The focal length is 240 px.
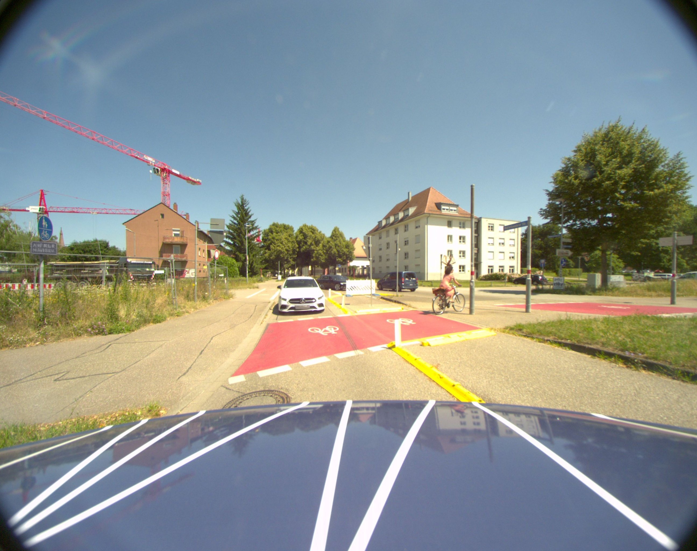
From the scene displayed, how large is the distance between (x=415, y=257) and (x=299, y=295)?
39.1 m

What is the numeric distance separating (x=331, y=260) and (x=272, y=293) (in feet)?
96.7

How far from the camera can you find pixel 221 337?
6518 mm

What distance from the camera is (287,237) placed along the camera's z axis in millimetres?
69807

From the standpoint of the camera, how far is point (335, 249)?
4795cm

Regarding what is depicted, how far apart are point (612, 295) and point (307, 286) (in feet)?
64.2

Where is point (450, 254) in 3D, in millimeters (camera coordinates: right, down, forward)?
(18303, -4295, 44476)

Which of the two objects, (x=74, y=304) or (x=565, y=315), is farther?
(x=565, y=315)

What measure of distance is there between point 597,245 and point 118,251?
78807 millimetres

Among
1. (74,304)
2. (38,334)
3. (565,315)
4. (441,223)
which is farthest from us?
(441,223)

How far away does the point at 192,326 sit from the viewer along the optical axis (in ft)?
24.5

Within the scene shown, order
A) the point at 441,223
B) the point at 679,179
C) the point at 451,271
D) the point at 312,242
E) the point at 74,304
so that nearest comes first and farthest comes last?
the point at 74,304
the point at 679,179
the point at 451,271
the point at 441,223
the point at 312,242

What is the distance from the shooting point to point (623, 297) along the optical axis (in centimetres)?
1556

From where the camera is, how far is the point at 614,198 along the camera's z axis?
1630 cm

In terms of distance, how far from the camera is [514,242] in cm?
4970

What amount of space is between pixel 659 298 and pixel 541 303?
835 centimetres

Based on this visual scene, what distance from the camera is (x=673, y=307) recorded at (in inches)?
451

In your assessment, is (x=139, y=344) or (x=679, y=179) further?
(x=679, y=179)

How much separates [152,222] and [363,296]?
4021 cm

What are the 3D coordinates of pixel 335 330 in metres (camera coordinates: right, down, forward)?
(-0.41, 1.53, 7.20)

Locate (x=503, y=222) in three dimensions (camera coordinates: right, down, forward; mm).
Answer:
(30434, -10936, 48463)

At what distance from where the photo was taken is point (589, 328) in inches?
250

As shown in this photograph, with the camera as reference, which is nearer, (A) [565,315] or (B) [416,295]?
(A) [565,315]
